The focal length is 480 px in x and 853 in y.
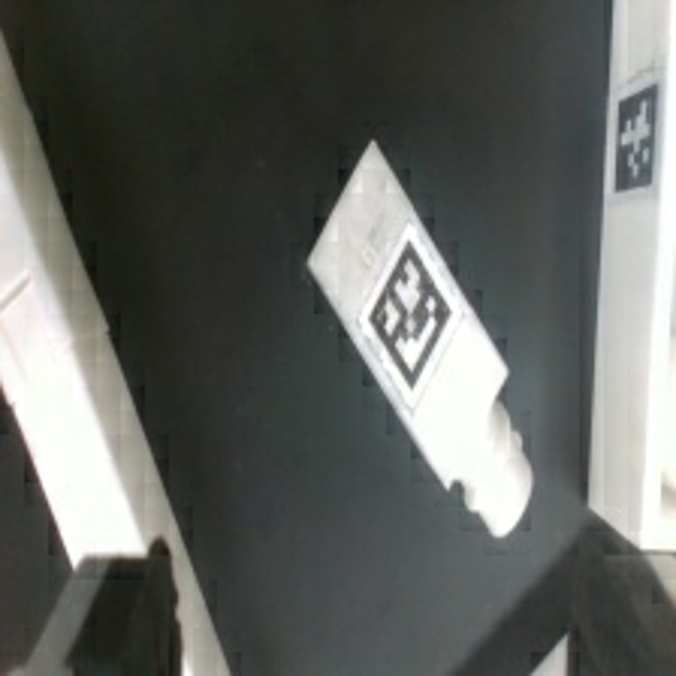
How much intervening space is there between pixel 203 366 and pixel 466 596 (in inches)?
4.41

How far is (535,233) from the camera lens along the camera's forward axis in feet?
0.615

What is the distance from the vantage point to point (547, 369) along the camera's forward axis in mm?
189

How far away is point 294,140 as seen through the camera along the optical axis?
0.176 metres

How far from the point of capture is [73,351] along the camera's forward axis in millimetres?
144

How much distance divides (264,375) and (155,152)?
0.059 meters

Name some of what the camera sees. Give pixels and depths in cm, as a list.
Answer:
- leg (417, 312): 15.3 cm
- round peg (502, 472): 16.3 cm

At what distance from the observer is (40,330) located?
0.141 meters

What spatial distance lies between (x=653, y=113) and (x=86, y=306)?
197 millimetres

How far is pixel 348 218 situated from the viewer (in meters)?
0.150

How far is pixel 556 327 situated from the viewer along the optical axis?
0.190 meters

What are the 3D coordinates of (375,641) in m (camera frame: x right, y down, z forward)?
(0.013, 0.066, 0.182)

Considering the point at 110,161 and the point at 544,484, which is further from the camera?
the point at 544,484

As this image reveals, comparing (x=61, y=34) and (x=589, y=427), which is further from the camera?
(x=589, y=427)

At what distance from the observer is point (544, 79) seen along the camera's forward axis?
0.186m

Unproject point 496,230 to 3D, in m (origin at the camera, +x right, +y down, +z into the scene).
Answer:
(0.060, -0.022, 0.185)

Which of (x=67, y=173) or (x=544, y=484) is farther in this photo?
(x=544, y=484)

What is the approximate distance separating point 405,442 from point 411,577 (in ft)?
0.098
